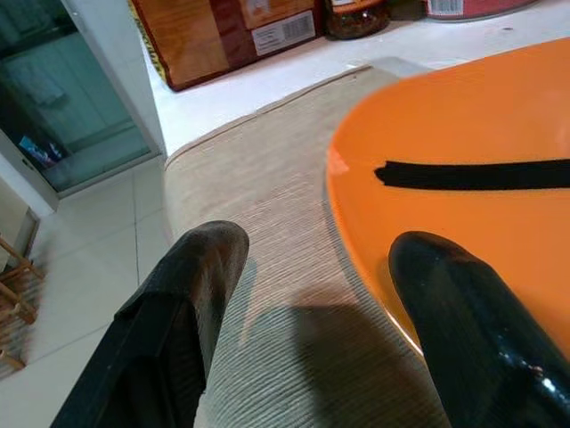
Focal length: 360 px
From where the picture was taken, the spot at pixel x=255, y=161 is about 21.5 cm away.
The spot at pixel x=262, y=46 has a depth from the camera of 35.9 cm.
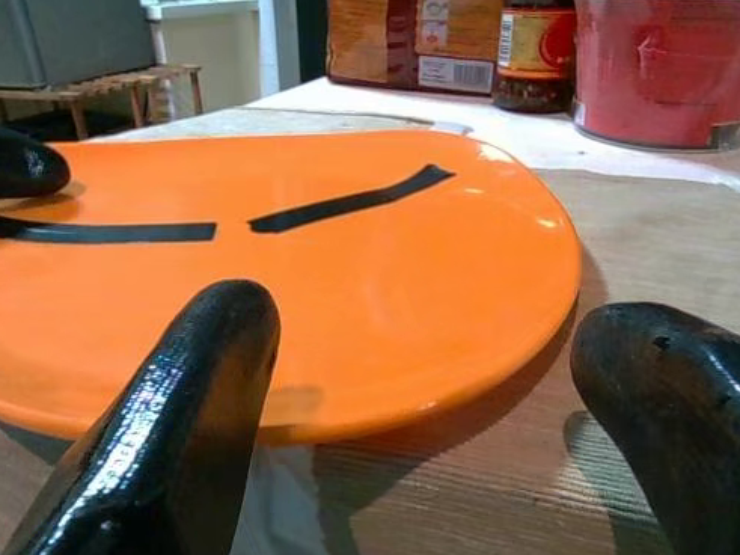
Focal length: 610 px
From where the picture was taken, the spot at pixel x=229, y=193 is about 25.1 cm away.
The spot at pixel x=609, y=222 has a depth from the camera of 24.1 cm.
